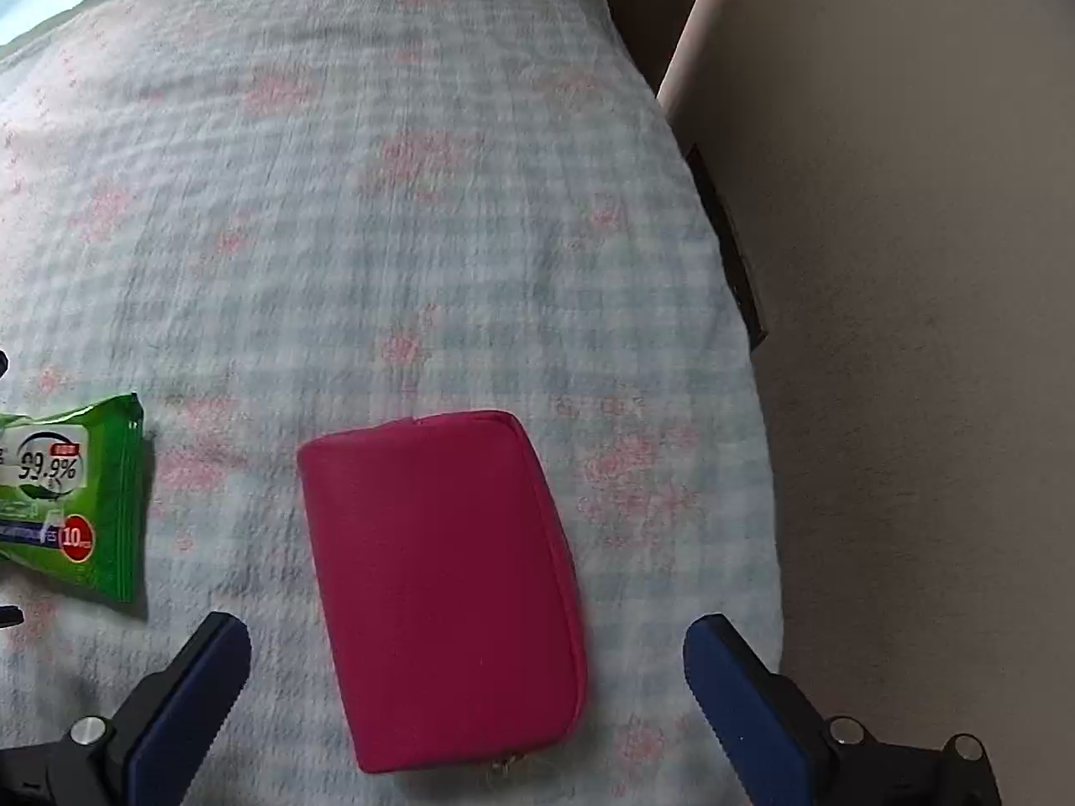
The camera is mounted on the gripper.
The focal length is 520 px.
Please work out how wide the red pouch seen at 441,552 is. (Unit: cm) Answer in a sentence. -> The red pouch seen at 441,552 is approximately 7 cm in width.
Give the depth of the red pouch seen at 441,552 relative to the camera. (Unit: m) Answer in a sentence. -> The camera is separated from the red pouch seen at 441,552 by 0.13 m.
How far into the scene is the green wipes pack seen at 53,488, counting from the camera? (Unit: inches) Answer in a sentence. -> Looking through the camera, the green wipes pack seen at 53,488 is about 6 in away.
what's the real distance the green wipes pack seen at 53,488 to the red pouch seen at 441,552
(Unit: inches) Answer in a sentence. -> The distance separating the green wipes pack seen at 53,488 and the red pouch seen at 441,552 is roughly 6 in.
